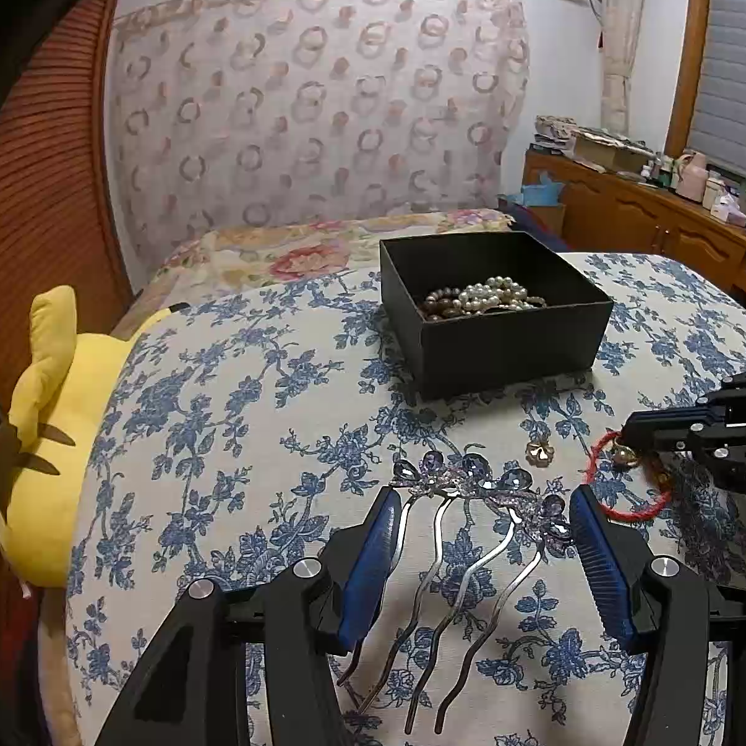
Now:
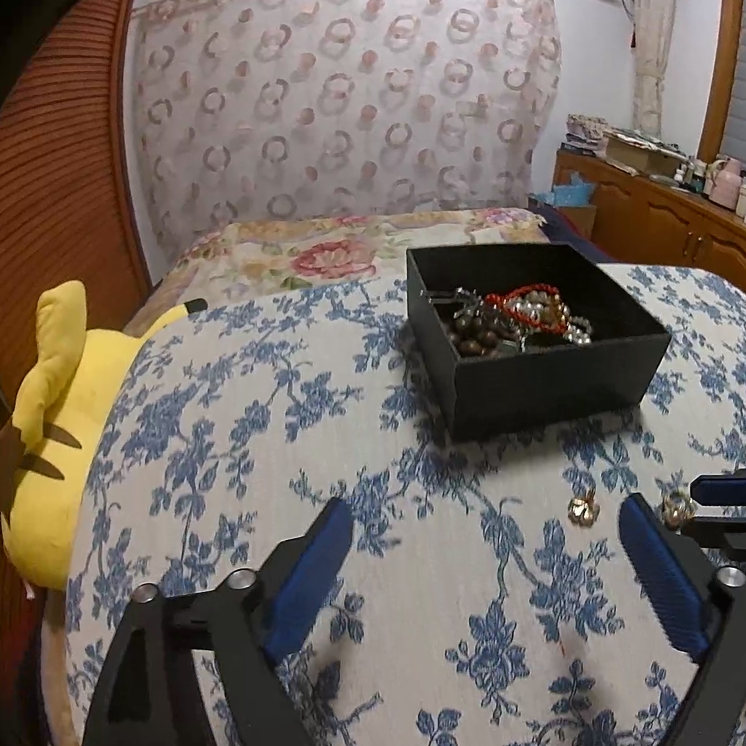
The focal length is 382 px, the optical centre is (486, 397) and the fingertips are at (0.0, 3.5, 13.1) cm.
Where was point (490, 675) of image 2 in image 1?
[460, 595]
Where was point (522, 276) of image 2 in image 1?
[483, 262]
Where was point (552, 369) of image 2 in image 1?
[508, 331]
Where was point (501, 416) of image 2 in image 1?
[465, 377]
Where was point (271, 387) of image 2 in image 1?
[261, 365]
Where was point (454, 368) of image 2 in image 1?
[420, 329]
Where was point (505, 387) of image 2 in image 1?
[467, 349]
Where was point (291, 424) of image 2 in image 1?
[280, 393]
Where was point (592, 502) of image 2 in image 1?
[547, 445]
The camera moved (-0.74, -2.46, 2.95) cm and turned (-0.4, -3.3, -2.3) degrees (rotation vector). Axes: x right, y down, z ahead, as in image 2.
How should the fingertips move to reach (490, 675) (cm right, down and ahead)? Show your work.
Match in image 1: (460, 595)
Lens distortion: too large to triangulate
Depth by eye ≈ 11.9 cm
Right of the camera ≈ 0.1 cm
Down from the camera ≈ 10.7 cm
Offset = (right, down, depth) − fingertips = (0.1, 10.7, 11.9) − (0.0, 3.5, 13.1) = (0.1, 7.2, -1.2) cm
If I closed now, would that point be between the fingertips? no
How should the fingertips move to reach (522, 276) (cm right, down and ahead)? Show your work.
Match in image 1: (483, 262)
Lens distortion: too large to triangulate
Depth by eye ≈ 28.3 cm
Right of the camera ≈ 2.7 cm
Down from the camera ≈ -9.3 cm
Offset = (right, down, depth) − fingertips = (2.7, -9.3, 28.3) − (0.0, 3.5, 13.1) = (2.7, -12.8, 15.2) cm
If I closed now, would that point be between the fingertips? no
